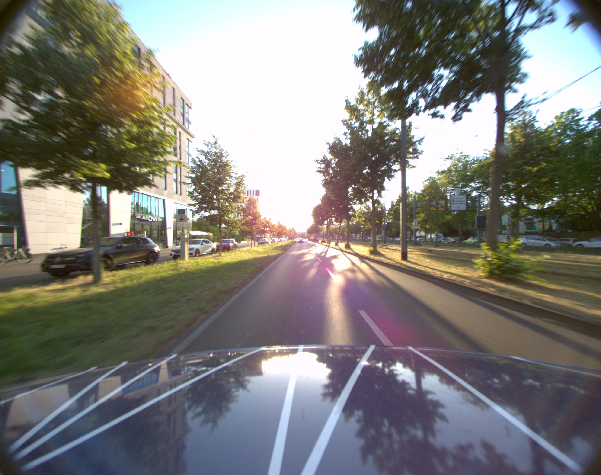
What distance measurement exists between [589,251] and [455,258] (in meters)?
15.9

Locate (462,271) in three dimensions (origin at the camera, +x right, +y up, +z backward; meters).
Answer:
(6.69, -1.31, -8.76)

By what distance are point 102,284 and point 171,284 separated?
1.84 m

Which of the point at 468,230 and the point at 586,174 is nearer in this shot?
the point at 586,174

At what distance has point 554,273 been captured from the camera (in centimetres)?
796

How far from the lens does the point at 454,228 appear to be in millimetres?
64798

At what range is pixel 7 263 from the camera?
37.1 feet

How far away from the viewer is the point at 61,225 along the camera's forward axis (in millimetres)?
16941

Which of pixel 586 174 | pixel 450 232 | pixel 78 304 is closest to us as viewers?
pixel 78 304

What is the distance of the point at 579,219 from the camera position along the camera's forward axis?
33580 mm

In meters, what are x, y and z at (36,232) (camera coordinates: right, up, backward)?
(-19.29, 0.52, -15.33)

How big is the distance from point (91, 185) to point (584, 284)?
1511 cm

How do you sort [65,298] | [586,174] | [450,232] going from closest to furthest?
[65,298]
[586,174]
[450,232]

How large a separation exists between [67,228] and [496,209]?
89.5 feet

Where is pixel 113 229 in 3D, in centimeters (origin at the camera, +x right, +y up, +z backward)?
(-1921, 109, -2151)

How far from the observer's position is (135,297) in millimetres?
5684

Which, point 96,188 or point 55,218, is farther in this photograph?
point 55,218

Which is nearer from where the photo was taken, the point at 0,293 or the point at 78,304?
the point at 78,304

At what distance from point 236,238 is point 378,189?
53.7 m

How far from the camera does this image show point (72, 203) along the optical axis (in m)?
17.8

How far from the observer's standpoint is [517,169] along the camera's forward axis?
14.6 m

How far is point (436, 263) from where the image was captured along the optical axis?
36.7ft

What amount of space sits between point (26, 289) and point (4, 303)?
3015 millimetres
